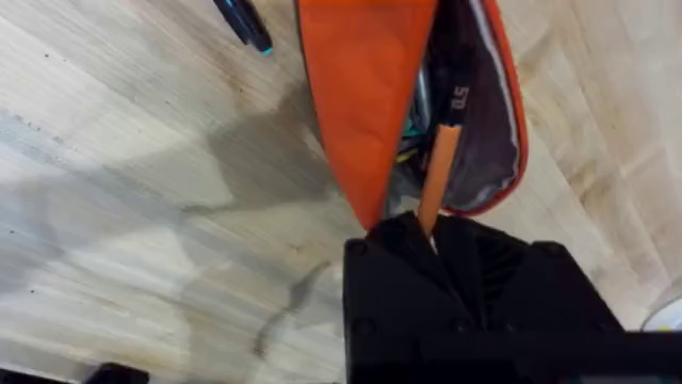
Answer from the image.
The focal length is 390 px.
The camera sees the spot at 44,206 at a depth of 25.4 cm.
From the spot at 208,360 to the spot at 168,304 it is 9.1 cm.
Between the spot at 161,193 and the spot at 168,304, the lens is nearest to the spot at 161,193.
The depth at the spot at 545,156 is 34.5 cm.
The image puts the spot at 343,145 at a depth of 22.0 cm.
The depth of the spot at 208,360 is 38.7 cm.
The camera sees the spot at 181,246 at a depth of 30.1 cm.
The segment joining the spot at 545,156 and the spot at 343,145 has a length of 22.0 cm.
